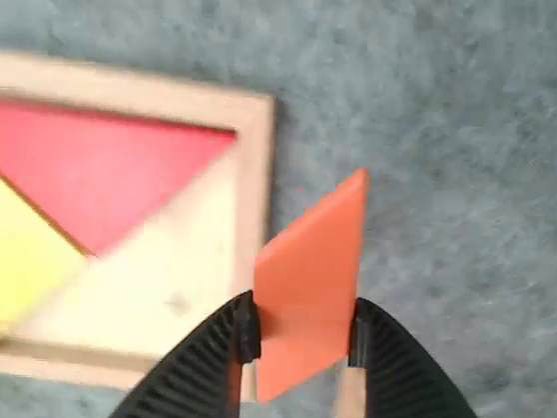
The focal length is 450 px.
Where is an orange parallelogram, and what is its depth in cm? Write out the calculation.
Pixel: (303, 270)
Edge pixels: (254, 278), (356, 290)
Apparent span = sqrt((356 - 254)^2 + (290 - 278)^2) = 103 px
Actual span: about 2.6 cm
Depth = focal length * actual span / apparent span = 450 * 2.6 / 103 = 11.4 cm
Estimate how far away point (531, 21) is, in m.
0.139
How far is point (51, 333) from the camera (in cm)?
19.9
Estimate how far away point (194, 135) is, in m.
0.150
